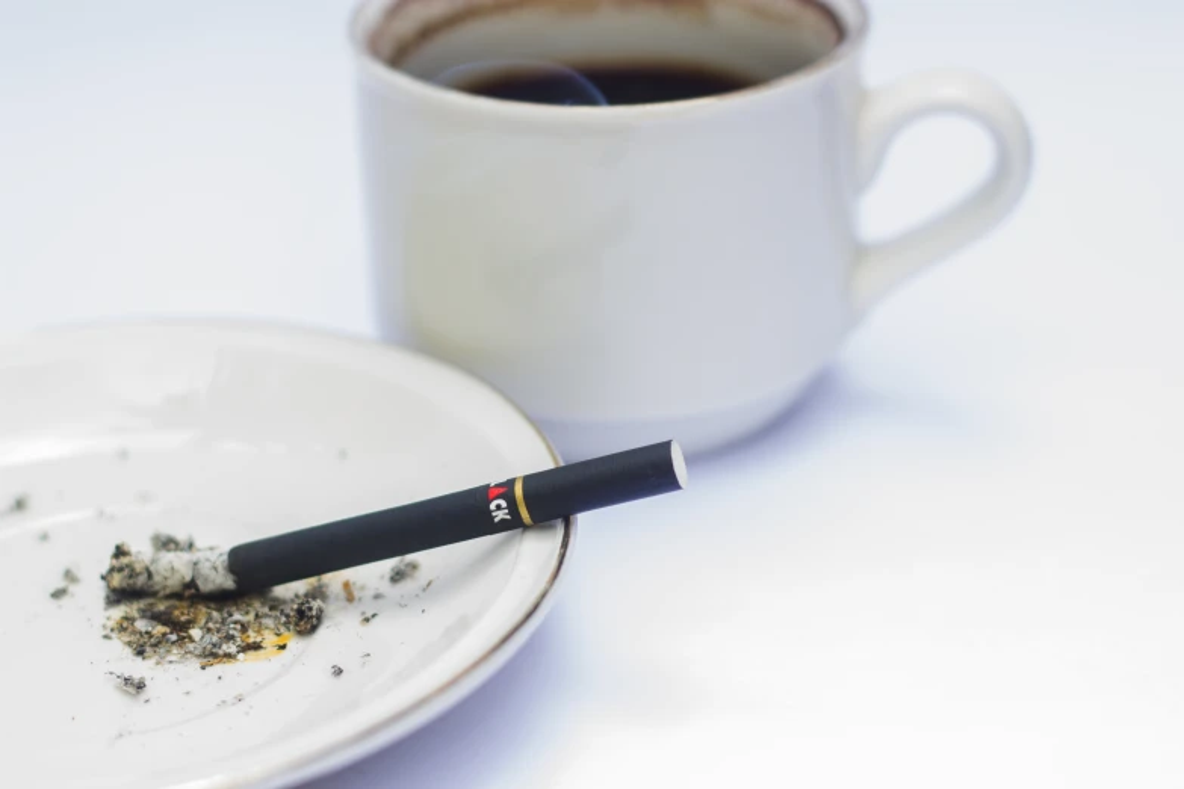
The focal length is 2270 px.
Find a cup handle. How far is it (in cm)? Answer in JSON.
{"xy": [962, 212], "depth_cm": 35.9}
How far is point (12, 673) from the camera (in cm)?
30.8
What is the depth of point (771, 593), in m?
0.336
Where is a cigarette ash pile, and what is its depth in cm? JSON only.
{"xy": [210, 620], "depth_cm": 32.0}
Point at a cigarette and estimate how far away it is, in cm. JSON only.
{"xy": [409, 528], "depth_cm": 31.0}
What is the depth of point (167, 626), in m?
0.319
